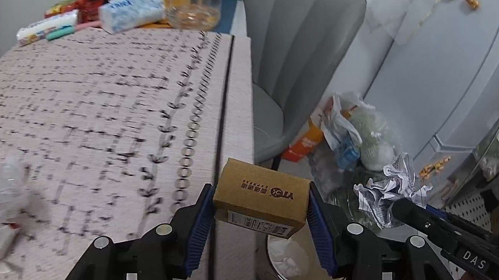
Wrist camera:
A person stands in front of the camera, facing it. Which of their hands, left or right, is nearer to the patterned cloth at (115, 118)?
right

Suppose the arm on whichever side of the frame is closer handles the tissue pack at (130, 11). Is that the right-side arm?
no

